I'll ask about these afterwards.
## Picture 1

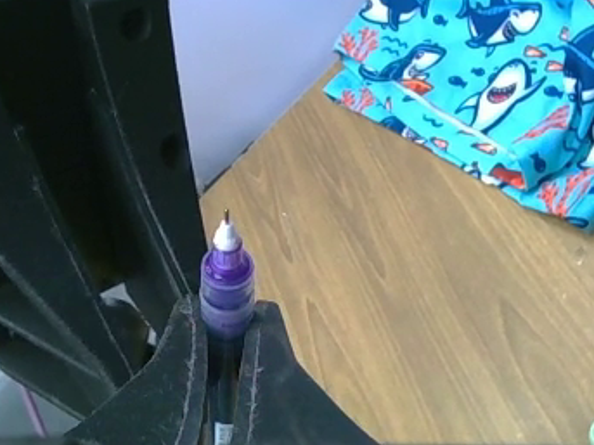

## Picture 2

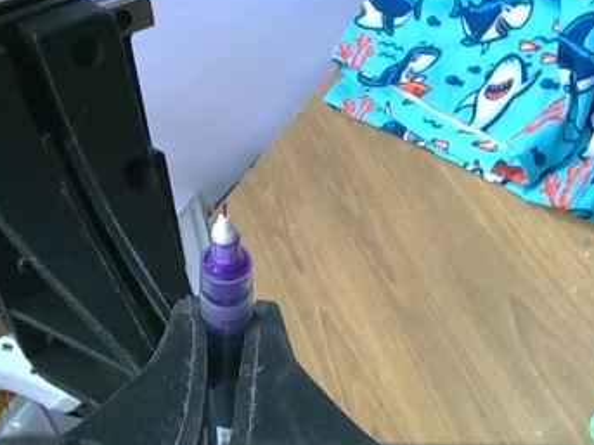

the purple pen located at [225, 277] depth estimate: 114 millimeters.
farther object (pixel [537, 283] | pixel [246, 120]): Pixel [246, 120].
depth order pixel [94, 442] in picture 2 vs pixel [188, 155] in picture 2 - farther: Pixel [188, 155] in picture 2.
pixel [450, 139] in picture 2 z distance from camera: 536 millimeters.
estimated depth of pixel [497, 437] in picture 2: 416 millimeters.
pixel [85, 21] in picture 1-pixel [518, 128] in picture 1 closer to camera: Pixel [85, 21] in picture 1.
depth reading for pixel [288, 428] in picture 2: 81 millimeters.
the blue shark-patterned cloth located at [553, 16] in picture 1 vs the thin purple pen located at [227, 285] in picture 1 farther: The blue shark-patterned cloth.
